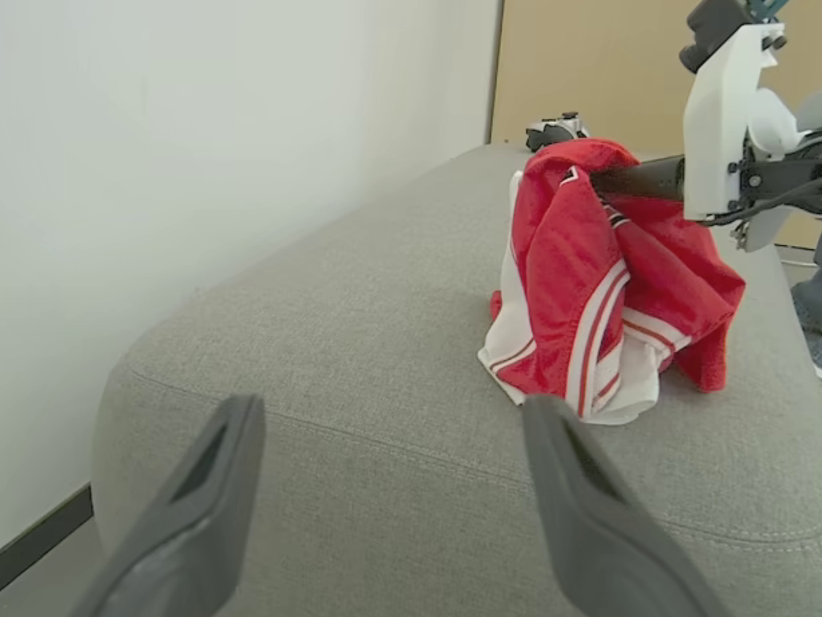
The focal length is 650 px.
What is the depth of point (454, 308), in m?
0.553
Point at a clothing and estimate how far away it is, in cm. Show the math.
Pixel: (617, 297)
Edge pixels: (503, 263), (737, 308)
Span in the image = sqrt((737 - 503)^2 + (308 - 263)^2) = 238 px
Real span: about 15.9 cm
Distance = focal length * real span / span in the image = 650 * 15.9 / 238 = 43.4 cm
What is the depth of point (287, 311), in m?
0.555
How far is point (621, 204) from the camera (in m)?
0.427
